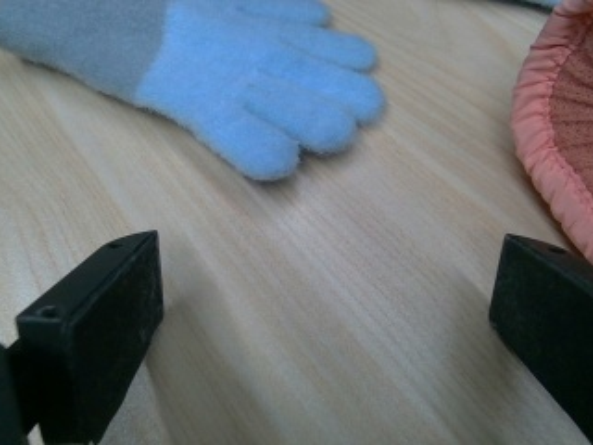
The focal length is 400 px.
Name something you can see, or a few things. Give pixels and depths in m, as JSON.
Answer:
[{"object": "matching blue glove", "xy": [212, 56], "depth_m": 0.131}]

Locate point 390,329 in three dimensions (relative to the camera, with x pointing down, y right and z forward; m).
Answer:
(0.026, 0.023, 0.100)

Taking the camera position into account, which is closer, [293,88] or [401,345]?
[401,345]

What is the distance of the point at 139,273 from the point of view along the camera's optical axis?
0.240 ft

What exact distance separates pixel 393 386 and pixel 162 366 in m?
0.055

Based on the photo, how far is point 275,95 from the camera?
124 millimetres

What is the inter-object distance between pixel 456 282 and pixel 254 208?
0.191ft

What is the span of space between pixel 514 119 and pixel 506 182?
0.018m

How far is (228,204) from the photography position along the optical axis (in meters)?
0.116

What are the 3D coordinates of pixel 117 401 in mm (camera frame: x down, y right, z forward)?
(31, -31, 68)

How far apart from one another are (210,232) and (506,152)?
0.094 metres

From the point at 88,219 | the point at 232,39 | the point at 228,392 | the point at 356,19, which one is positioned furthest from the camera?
the point at 356,19

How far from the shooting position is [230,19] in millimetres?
141

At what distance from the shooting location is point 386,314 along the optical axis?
0.102 meters

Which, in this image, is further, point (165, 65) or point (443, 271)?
point (165, 65)

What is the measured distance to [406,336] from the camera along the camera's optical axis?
0.099 metres

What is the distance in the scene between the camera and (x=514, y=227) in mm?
114

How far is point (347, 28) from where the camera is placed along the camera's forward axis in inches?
6.11
